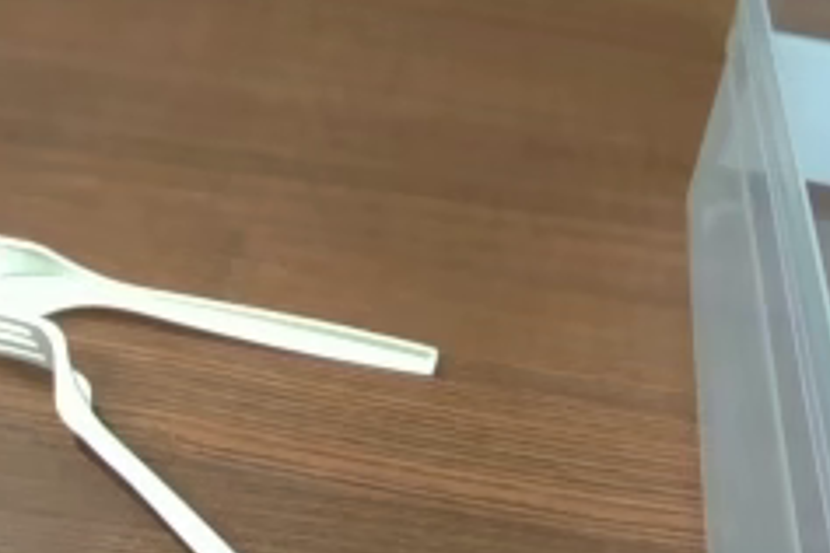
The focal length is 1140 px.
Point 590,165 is 0.00 meters above the table.
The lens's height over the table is 0.23 meters.
